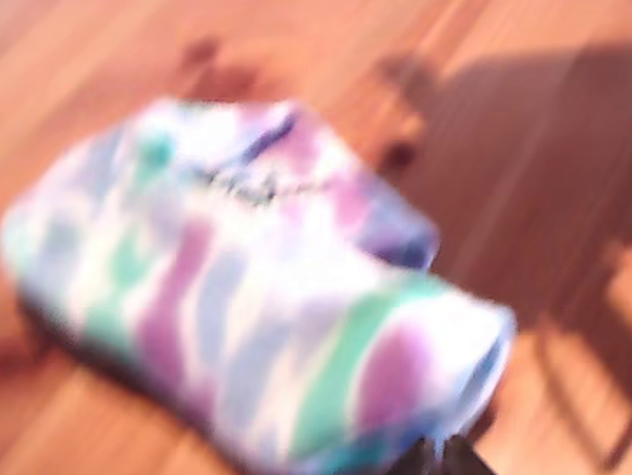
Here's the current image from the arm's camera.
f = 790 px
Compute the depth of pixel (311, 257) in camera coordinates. 0.224 m
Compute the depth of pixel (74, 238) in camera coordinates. 0.271 m
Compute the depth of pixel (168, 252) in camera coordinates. 0.250 m
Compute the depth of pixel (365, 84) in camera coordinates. 0.327 m
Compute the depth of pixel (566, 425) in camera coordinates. 0.223 m
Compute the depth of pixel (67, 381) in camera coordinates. 0.267 m
